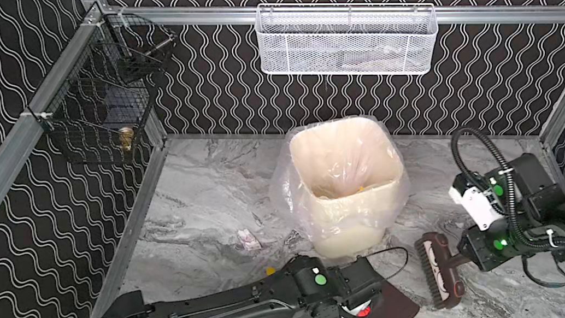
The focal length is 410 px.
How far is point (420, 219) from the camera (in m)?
1.05
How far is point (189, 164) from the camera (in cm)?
116.5
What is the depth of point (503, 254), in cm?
59.2
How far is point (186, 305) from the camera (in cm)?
46.5
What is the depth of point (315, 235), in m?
0.81
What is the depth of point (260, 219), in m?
1.05
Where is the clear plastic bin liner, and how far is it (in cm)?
(343, 182), 96.1 cm
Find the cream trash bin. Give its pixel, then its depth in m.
(349, 170), 0.950 m
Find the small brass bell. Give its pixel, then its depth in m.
(127, 134), 0.829 m
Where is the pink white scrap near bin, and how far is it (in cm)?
(249, 241), 99.7 cm
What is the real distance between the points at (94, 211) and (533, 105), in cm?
119.3
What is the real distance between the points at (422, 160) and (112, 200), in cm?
82.9
